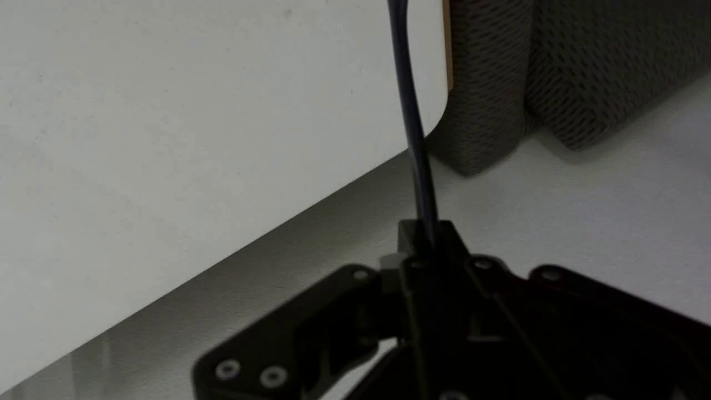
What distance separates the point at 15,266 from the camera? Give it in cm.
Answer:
Its depth is about 32 cm.
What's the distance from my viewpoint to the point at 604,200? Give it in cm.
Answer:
Depth: 66 cm.
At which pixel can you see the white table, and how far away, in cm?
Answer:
193,128, 32 cm
